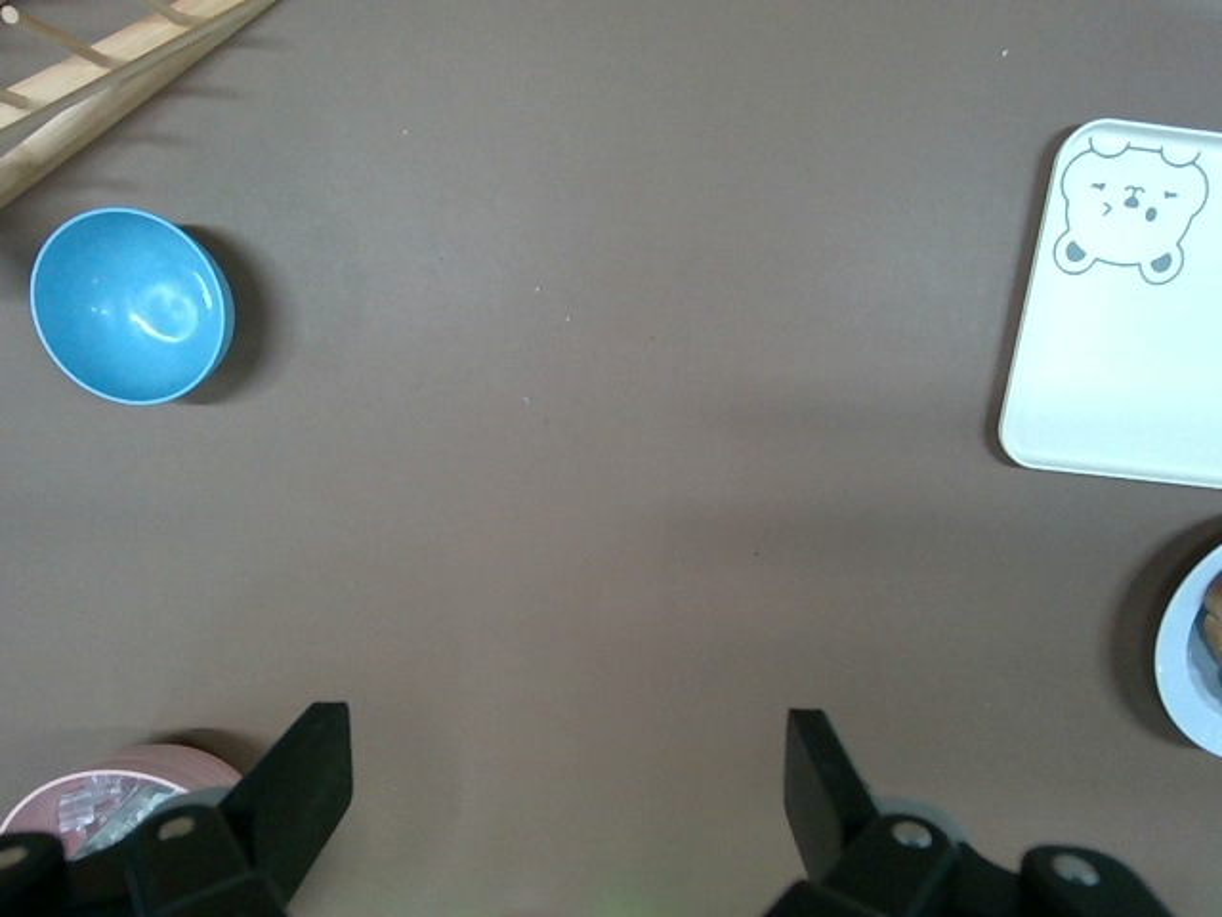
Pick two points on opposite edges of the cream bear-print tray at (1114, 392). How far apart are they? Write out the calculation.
Actual span ≈ 27.0 cm
Opposite edges: (1108, 474), (1146, 124)
Span in the image = √((1146 - 1108)² + (474 - 124)²) = 352 px
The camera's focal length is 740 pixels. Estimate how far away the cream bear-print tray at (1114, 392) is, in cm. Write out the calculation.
Depth = focal length · actual span / span in the image = 740 · 27.0 / 352 = 56.8 cm
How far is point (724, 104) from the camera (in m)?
0.55
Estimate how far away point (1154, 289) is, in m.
0.58
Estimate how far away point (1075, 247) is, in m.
0.57
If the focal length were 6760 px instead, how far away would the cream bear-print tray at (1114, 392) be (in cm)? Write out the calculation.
Depth = focal length · actual span / span in the image = 6760 · 27.0 / 352 = 518.5 cm
